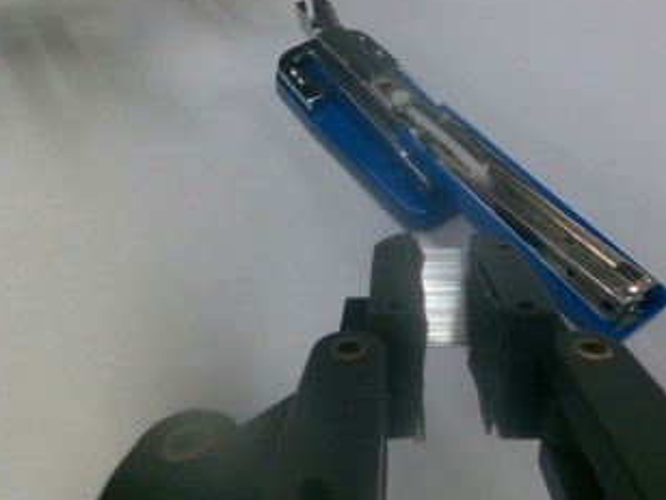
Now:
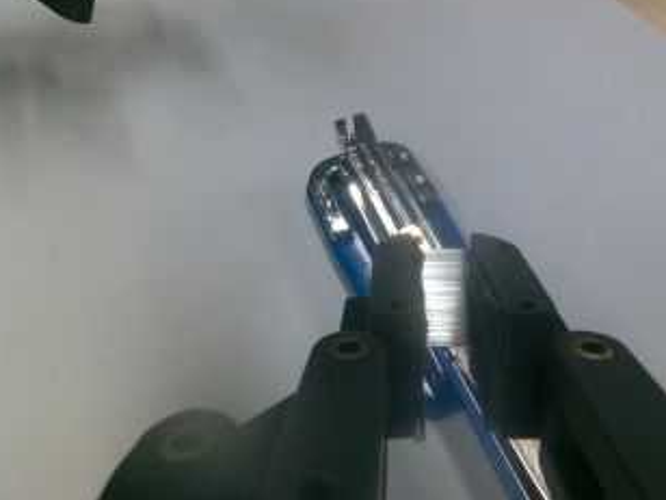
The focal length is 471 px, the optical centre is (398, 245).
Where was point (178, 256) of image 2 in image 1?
[161, 149]
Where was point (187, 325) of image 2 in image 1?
[183, 201]
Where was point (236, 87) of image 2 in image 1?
[187, 10]
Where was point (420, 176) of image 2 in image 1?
[381, 49]
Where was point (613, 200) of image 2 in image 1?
[552, 57]
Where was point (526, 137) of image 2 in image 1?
[469, 20]
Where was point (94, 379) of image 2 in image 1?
[101, 255]
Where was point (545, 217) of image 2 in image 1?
[497, 77]
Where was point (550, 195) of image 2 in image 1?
[498, 61]
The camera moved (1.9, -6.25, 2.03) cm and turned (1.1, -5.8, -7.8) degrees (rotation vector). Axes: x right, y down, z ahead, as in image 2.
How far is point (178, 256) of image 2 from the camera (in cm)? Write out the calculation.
Same point in image 1: (161, 149)
Lens distortion: small
With the camera's turn undone = (161, 149) rotated by (-1.1, 5.8, 7.8) degrees = (232, 136)
Parallax in y = 136 − 256 = -120 px
Pixels from centre = 136 − 245 = -109 px
Depth = (focal length × move down − pixels from centre × move ahead) ÷ parallax = (471 × (-6.25) − (-109) × 2.03) ÷ (-120) = (-2943.75 − (-221.27)) ÷ (-120) = -2722.48 ÷ (-120) = 22.7 cm
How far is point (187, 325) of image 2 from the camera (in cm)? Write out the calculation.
Same point in image 1: (183, 201)
Lens distortion: small
With the camera's turn undone = (183, 201) rotated by (-1.1, 5.8, 7.8) degrees = (245, 187)
Parallax in y = 187 − 325 = -138 px
Pixels from centre = 187 − 245 = -58 px
Depth = (focal length × move down − pixels from centre × move ahead) ÷ parallax = (471 × (-6.25) − (-58) × 2.03) ÷ (-138) = (-2943.75 − (-117.74)) ÷ (-138) = -2826.01 ÷ (-138) = 20.5 cm
